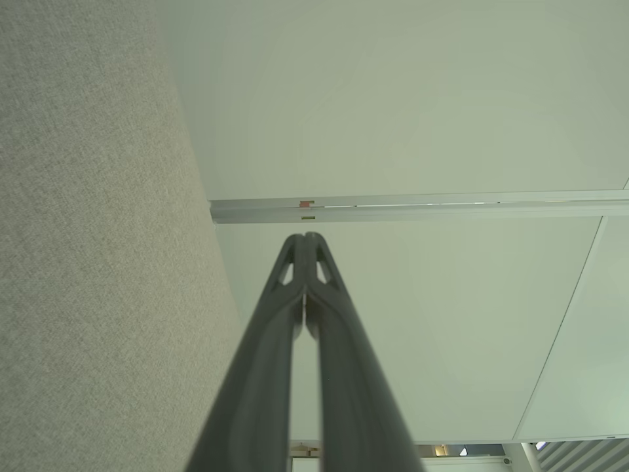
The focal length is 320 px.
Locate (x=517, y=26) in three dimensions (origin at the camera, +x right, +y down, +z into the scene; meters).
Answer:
(0.363, -0.375, 0.564)

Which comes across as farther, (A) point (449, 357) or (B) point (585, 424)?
(B) point (585, 424)

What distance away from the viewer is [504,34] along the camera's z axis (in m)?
0.569

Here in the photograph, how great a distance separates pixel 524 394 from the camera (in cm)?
106.8

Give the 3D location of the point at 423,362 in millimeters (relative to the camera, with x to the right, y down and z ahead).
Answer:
(331, 384, 1000)

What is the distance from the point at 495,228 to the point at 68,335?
0.839m

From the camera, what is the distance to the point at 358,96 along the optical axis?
632 millimetres

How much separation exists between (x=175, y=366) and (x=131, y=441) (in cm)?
7.8

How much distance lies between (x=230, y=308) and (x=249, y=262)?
0.353 metres

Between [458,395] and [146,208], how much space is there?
3.794 feet

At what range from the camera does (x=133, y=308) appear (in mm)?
239

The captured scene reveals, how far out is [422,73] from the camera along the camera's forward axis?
60.4cm

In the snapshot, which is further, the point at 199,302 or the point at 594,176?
the point at 594,176

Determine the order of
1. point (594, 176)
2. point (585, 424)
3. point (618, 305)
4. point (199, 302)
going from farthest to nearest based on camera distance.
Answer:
point (585, 424), point (618, 305), point (594, 176), point (199, 302)

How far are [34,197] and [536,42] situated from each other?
772mm

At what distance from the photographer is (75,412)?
181mm

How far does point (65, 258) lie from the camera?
174mm

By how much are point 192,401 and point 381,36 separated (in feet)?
2.123

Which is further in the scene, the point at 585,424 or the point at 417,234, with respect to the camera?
the point at 585,424

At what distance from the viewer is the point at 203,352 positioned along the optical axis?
1.244ft

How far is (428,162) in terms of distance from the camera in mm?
701

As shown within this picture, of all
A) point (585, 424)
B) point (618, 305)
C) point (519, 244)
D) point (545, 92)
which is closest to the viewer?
point (545, 92)

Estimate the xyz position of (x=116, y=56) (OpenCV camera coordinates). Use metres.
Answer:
(-0.146, -0.134, 0.219)
